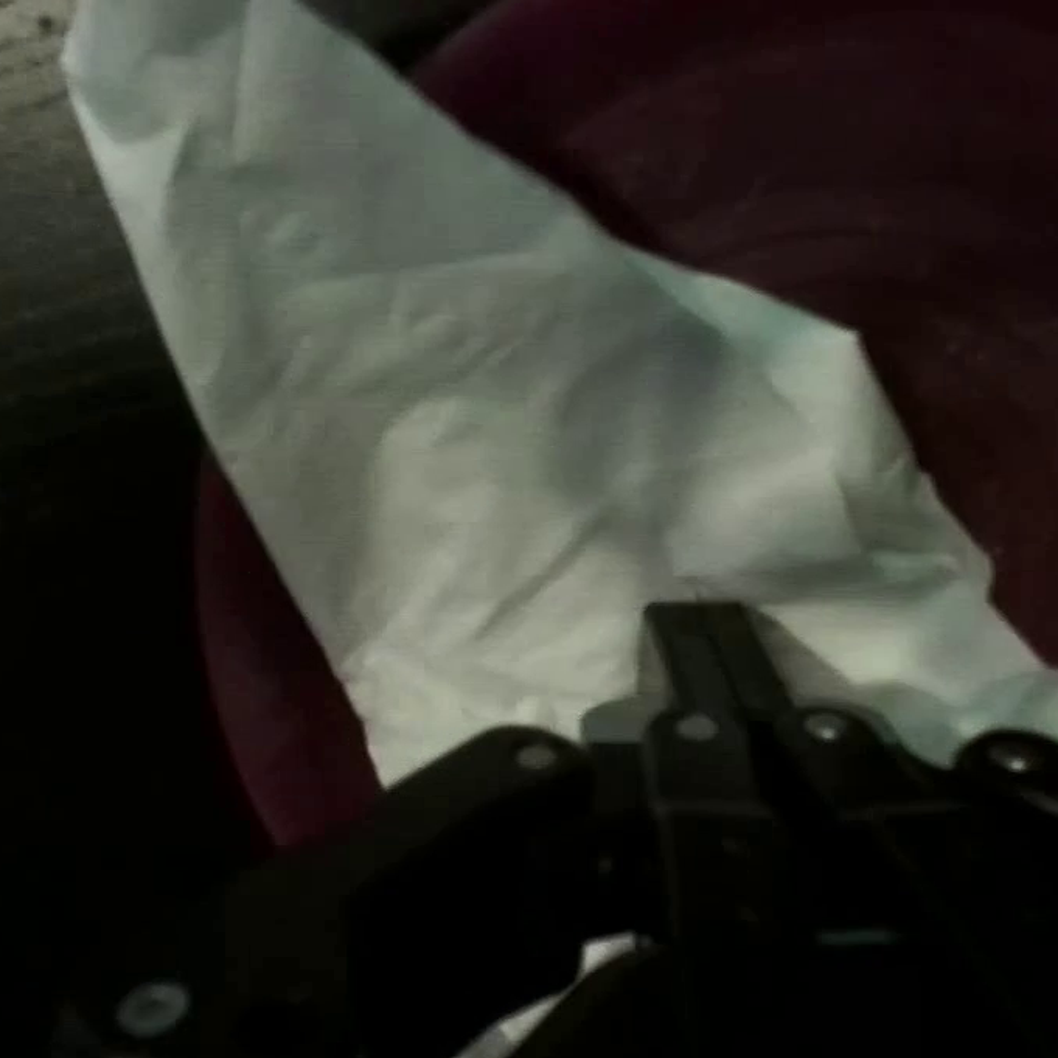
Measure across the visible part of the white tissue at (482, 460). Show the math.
Physical size: about 8.0 cm
Edge pixels: (287, 588), (747, 287)
Size in the image = sqrt((747 - 287)^2 + (588 - 287)^2) = 550 px
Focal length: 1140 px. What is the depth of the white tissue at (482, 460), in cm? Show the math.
Distance from the camera = focal length * physical size / size in the image = 1140 * 8.0 / 550 = 16.6 cm
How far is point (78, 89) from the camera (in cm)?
15.4
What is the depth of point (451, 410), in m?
0.166
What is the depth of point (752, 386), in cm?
16.2
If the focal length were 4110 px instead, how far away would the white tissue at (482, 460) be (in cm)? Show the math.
Distance from the camera = focal length * physical size / size in the image = 4110 * 8.0 / 550 = 59.8 cm
